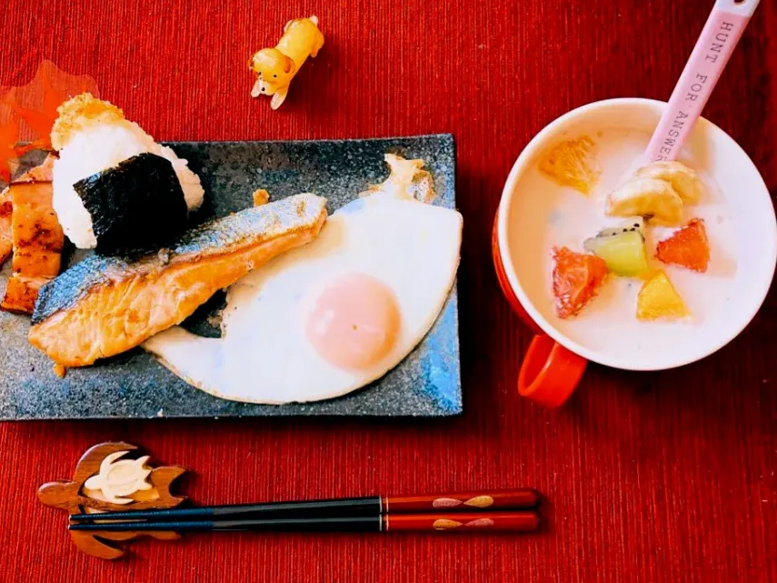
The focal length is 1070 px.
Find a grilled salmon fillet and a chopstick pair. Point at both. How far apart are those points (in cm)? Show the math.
Grilled salmon fillet: at (163, 281), depth ≈ 50.8 cm
Chopstick pair: at (337, 514), depth ≈ 50.5 cm
Gap across the image ≈ 13.7 cm
Depth gap = 50.8 - 50.5 = 0.3 cm
Total distance = √(gap across the image² + depth gap²) = √(13.7² + 0.3²) = 13.7 cm
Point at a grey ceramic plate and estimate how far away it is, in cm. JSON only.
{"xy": [149, 382], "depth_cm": 51.3}
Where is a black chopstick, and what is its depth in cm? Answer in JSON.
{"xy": [344, 522], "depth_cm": 50.4}
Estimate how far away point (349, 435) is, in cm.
51.9
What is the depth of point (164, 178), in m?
0.500
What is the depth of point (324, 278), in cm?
52.0
